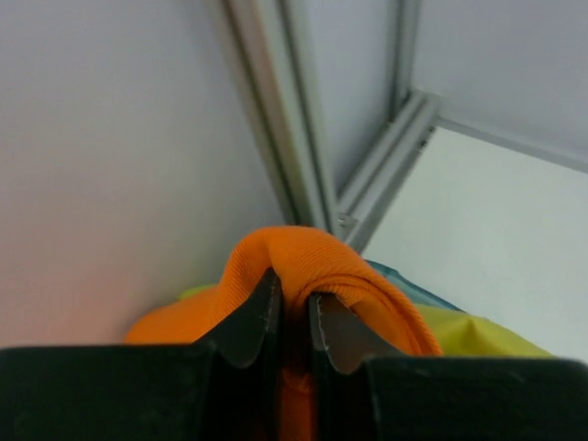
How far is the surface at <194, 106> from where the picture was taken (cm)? 22.7 cm.
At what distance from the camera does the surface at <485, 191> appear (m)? 0.487 m.
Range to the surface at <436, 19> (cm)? 46.6 cm.
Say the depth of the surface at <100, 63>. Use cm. 17.2 cm.
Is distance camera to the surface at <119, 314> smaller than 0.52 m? Yes.
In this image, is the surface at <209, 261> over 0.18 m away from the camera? Yes.
